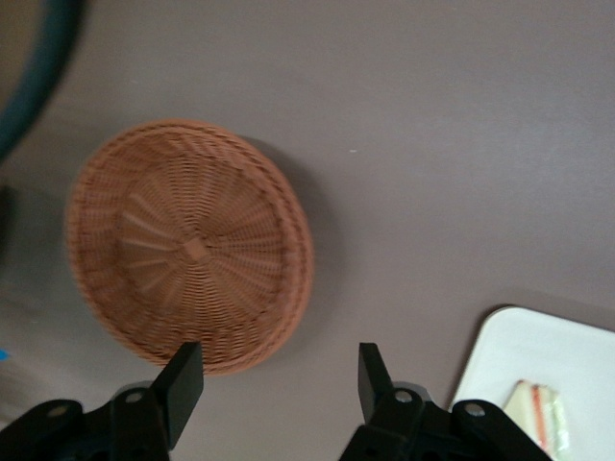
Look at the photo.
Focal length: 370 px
Question: Any idea how far the basket seen at (187, 240) is from the surface at (297, 71)? Use a full sentence.
Answer: The basket seen at (187, 240) and the surface at (297, 71) are 23.0 centimeters apart.

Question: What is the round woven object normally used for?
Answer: Holding bread, fruit or small items

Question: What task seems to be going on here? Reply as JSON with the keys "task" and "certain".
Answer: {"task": "possibly moving the sandwich between the white plate and the basket", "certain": false}

Question: How much distance lies between the point seen at (520, 355) and the sandwich seen at (540, 412), point to point? Use a full sentence.
Answer: Between the point seen at (520, 355) and the sandwich seen at (540, 412), the distance is 7.3 centimeters.

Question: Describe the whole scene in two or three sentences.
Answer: A round brown wicker basket sits empty on a plain grey surface. At the lower right, a wedge-shaped sandwich rests on a white plate or tray with rounded corners. Two black gripper fingers reach in from the bottom edge, and part of a dark teal curved object shows at the top left.

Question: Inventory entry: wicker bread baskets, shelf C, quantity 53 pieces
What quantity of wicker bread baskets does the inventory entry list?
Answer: The entry lists 53 pieces.

Question: From the camera, how far is the sandwich seen at (540, 412)? Use a full sentence.
Answer: The sandwich seen at (540, 412) lies at roughly 42.2 centimeters from the camera.

Question: Camera-to-surface at (585, 124) range? Use a full sentence.
Answer: The distance from the camera to the surface at (585, 124) is 35.7 centimeters.

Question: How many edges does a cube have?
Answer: Twelve edges

